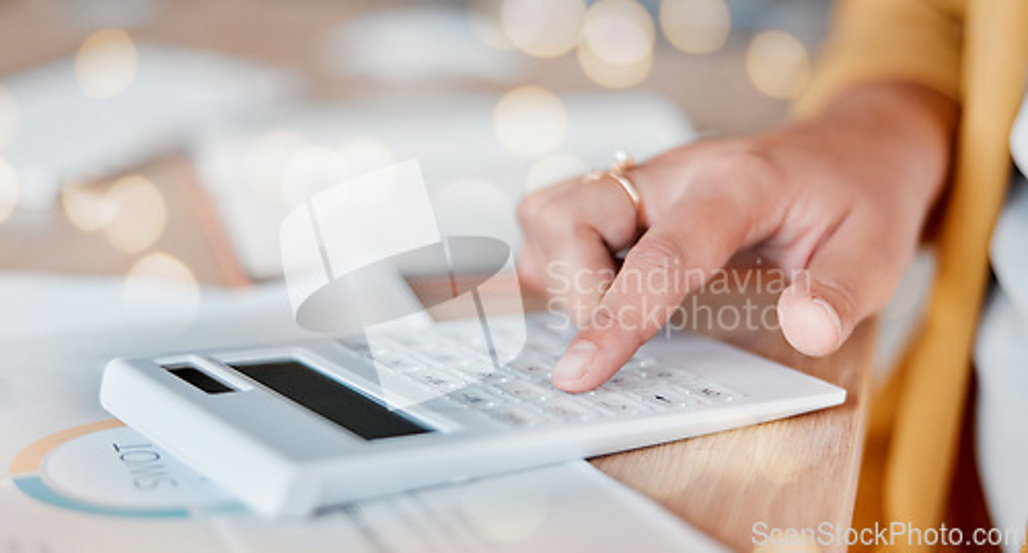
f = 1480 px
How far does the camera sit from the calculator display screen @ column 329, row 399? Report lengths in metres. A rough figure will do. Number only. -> 0.31
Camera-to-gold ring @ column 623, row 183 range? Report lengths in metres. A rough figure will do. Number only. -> 0.41
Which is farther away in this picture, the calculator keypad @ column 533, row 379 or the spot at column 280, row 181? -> spot at column 280, row 181
